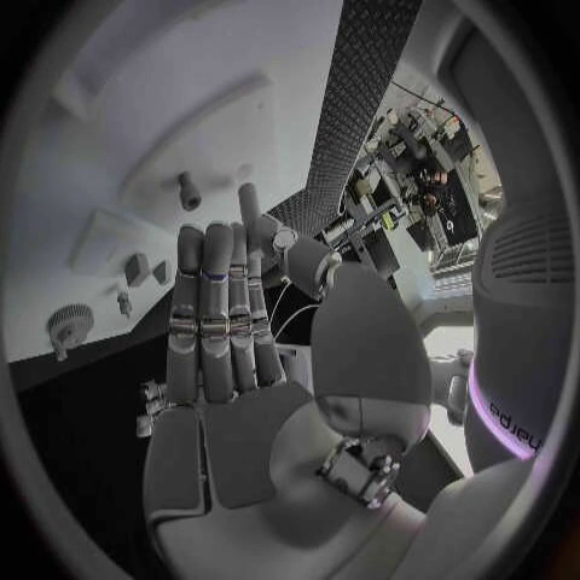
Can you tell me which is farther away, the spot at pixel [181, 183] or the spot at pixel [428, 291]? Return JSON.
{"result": "spot at pixel [428, 291]"}
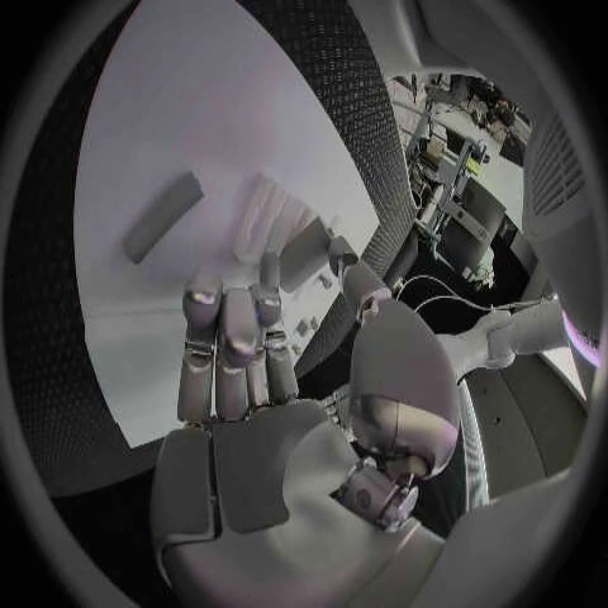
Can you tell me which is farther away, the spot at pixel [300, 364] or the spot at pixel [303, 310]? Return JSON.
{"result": "spot at pixel [300, 364]"}
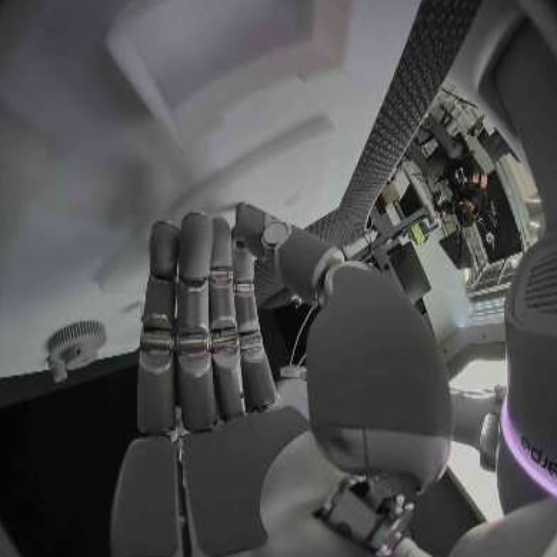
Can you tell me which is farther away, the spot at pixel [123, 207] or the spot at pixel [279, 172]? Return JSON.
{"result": "spot at pixel [279, 172]"}
